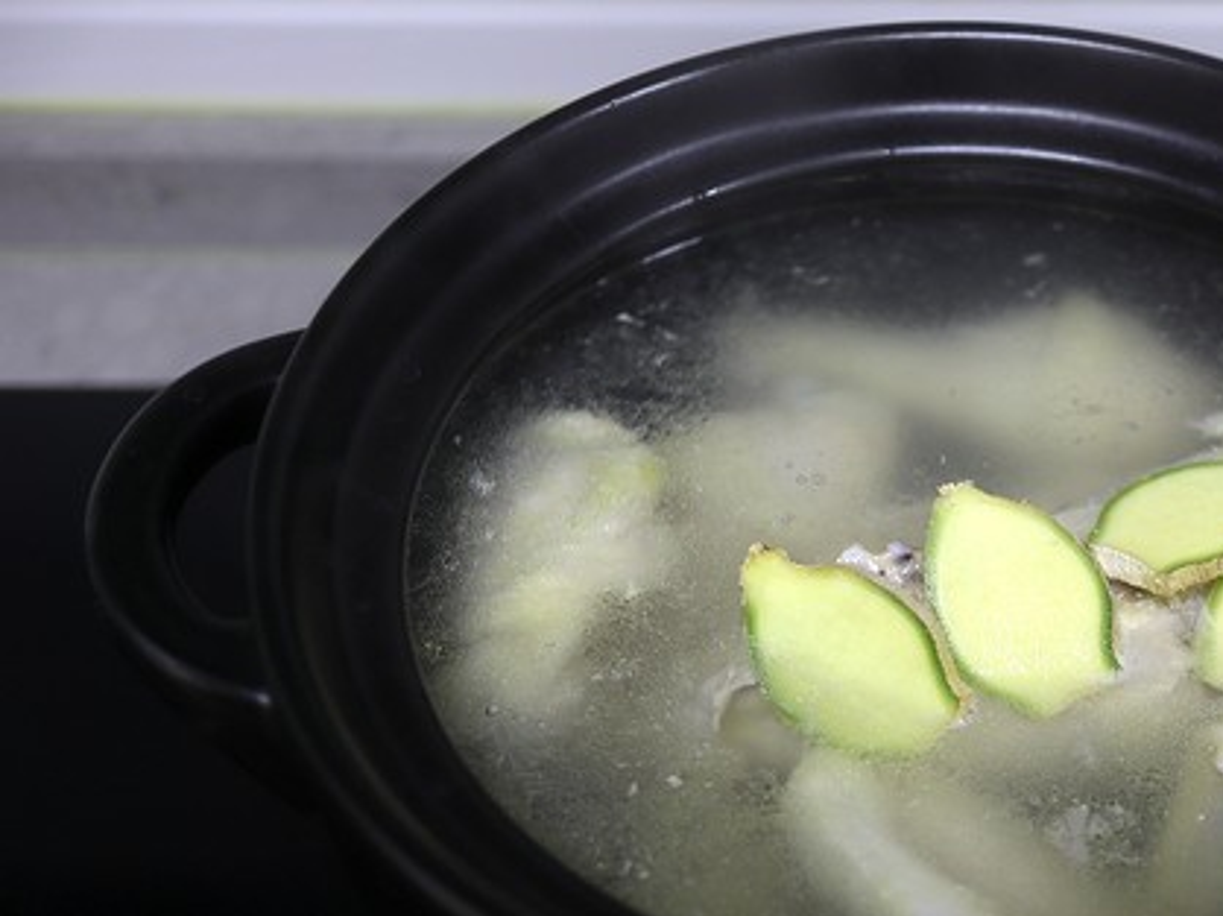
[request] how wide would u say the green vegetable slice at pixel 1016,601 is
(in mm)
[reply] 33
[request] How long is it, the green vegetable slice at pixel 1016,601? (in mm)
[reply] 50
[request] Where along the depth axis is the green vegetable slice at pixel 1016,601, counting from the camera? (in mm)
[reply] 648
